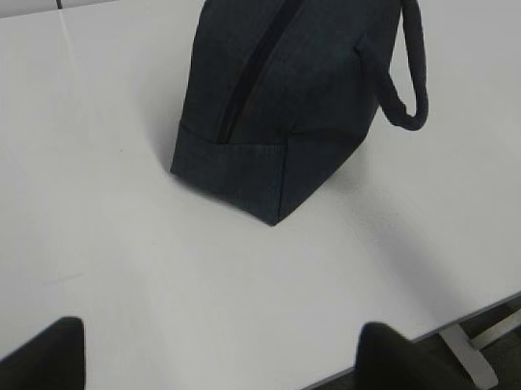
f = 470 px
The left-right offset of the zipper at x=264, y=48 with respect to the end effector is 3 centimetres to the right.
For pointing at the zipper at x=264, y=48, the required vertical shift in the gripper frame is up.
